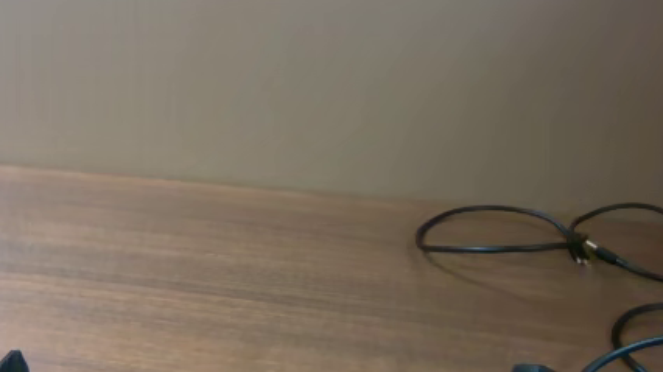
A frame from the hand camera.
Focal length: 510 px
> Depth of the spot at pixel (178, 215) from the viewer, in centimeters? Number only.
54.2
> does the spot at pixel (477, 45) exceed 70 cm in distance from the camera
No
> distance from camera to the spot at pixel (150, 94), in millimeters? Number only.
590
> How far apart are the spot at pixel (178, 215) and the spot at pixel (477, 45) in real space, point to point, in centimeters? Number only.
37.4
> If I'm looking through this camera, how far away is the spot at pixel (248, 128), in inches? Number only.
23.9
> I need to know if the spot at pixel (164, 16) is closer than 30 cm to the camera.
No
